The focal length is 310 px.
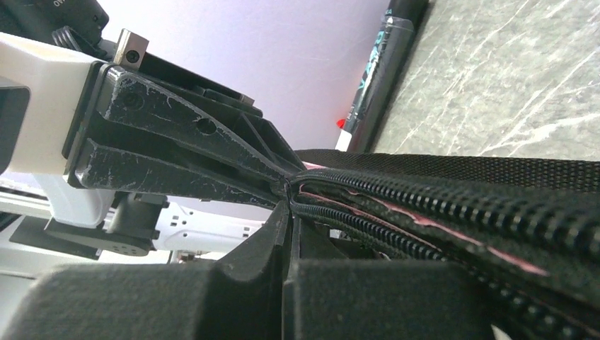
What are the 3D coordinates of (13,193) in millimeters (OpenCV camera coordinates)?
(-653, 55, 678)

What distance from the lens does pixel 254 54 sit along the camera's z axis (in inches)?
25.06

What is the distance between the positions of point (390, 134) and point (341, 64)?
0.207 meters

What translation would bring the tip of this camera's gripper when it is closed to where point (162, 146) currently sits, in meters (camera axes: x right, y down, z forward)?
(-0.065, -0.030, 0.002)

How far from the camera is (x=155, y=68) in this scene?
161mm

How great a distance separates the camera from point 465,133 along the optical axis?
1.278 ft

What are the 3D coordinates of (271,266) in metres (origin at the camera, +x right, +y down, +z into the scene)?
(-0.008, 0.023, 0.071)

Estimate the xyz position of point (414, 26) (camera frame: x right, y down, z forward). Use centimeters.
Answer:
(19.9, -25.8, 55.5)

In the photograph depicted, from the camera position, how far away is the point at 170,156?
0.152 metres

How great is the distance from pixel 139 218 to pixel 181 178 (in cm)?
33.5

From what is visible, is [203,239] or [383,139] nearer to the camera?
[203,239]

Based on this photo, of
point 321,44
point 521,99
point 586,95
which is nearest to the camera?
point 586,95

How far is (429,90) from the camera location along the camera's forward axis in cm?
49.0

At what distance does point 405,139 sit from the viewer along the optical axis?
51.5 centimetres

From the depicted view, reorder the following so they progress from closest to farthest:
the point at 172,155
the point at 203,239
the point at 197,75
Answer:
1. the point at 172,155
2. the point at 197,75
3. the point at 203,239

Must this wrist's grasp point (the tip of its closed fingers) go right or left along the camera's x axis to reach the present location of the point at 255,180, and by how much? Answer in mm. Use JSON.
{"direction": "left", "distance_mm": 21}

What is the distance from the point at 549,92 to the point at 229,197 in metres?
0.324

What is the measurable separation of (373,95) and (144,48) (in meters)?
0.489

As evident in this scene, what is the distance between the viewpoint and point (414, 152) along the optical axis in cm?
48.1

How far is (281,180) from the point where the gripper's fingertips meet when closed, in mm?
18

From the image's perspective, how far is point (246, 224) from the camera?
0.492 m

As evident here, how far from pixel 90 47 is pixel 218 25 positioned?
0.470m

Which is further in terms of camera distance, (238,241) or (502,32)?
(238,241)

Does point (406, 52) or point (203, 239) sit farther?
point (406, 52)

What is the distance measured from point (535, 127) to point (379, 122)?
0.321 m

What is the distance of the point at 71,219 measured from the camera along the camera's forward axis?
384mm

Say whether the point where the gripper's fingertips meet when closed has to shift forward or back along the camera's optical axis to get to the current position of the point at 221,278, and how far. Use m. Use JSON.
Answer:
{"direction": "back", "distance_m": 0.110}
